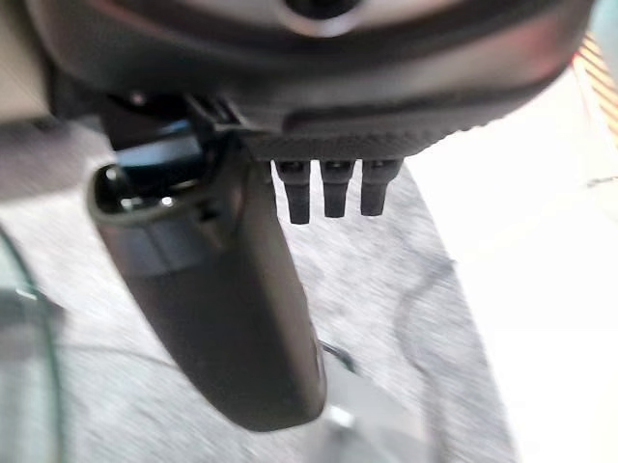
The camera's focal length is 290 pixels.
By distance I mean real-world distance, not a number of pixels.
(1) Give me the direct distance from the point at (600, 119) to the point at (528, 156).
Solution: Approx. 25.3 centimetres
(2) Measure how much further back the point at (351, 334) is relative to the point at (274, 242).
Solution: Approx. 42.3 centimetres
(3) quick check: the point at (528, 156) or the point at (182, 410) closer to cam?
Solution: The point at (182, 410)
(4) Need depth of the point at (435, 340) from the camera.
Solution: Approx. 49.2 centimetres
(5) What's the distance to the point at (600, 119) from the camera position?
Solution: Approx. 69.1 centimetres
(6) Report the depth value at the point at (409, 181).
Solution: Approx. 60.3 centimetres
